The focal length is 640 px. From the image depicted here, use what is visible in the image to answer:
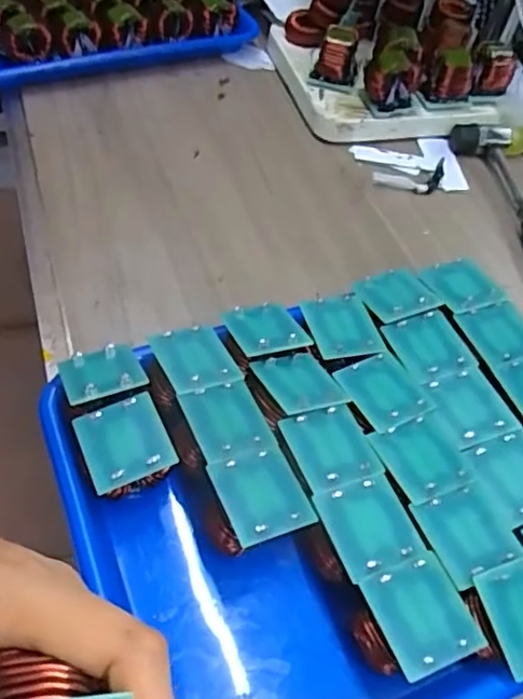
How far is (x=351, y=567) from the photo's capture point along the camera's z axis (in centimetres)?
32.3

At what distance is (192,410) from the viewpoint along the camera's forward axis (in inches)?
14.22

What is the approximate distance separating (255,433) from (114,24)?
0.504 meters

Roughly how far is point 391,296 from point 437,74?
320mm

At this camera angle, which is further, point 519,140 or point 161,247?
point 519,140

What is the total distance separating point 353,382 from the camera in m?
0.393

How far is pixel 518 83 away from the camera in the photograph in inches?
26.54

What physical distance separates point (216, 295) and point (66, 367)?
0.147 meters

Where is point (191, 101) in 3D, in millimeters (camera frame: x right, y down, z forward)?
(-74, -262, 657)

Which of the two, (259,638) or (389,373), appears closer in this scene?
(259,638)

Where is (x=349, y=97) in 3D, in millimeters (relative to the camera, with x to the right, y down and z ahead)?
(89, -254, 638)

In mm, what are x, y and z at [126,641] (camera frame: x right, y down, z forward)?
(-35, 74, 164)

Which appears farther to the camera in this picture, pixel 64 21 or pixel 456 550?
pixel 64 21

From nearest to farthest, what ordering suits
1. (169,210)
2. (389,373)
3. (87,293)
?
1. (389,373)
2. (87,293)
3. (169,210)

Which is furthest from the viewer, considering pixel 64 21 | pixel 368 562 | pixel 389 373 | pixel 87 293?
pixel 64 21

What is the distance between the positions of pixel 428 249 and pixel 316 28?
0.302 m

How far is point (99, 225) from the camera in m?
0.510

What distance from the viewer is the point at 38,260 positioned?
1.578ft

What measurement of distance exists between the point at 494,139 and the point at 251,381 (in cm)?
42.0

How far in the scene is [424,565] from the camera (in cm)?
32.7

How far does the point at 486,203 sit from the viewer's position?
60.3 centimetres

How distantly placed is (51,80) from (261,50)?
251mm

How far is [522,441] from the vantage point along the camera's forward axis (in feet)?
1.258
